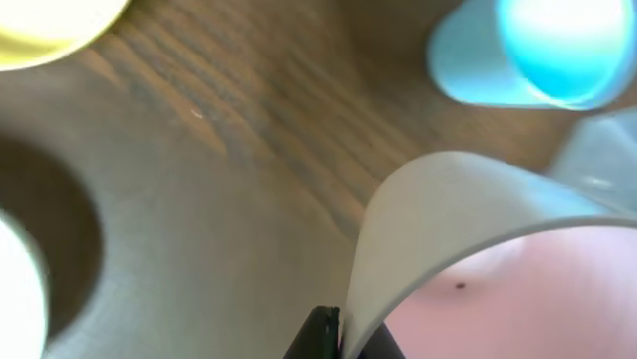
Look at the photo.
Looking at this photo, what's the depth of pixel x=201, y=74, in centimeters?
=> I'd estimate 23.6 cm.
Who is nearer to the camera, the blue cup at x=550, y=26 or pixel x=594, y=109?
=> It's the blue cup at x=550, y=26.
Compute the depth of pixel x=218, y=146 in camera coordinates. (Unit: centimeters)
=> It's roughly 24.1 cm from the lens.
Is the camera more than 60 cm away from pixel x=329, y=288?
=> No
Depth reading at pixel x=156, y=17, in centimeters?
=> About 22.9 cm from the camera.
